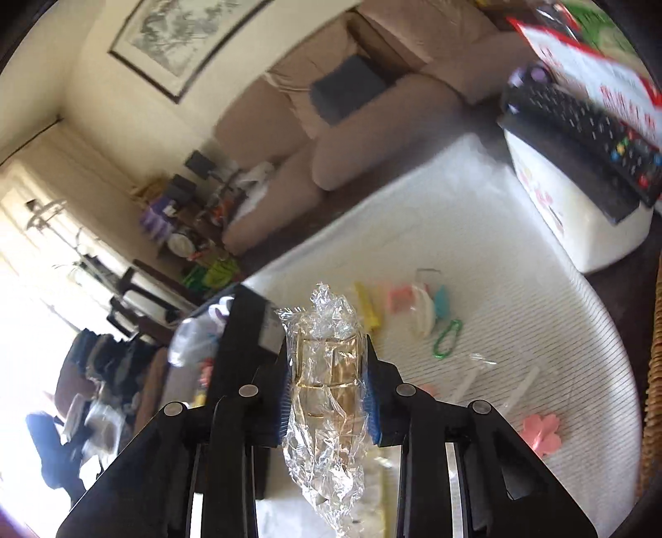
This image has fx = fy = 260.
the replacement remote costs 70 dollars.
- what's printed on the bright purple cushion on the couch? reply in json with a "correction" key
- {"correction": "the cushion on the couch is dark grey, not bright purple"}
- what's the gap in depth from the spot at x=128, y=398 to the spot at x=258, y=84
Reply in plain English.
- Roughly 275 mm.
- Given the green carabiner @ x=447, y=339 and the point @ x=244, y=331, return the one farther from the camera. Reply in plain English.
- The point @ x=244, y=331 is deeper.
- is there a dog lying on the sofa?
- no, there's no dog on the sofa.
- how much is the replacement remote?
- it costs 70 dollars.
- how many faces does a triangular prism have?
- a triangular prism has five faces.
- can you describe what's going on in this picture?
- a black gripper is holding something wrapped in crinkly clear plastic over a table with a whitish cover. a few small colorful items are scattered on the table, including a pink flower-shaped piece. behind it is a living room with a brown sofa, a framed picture on the wall and bright light coming in from the left.
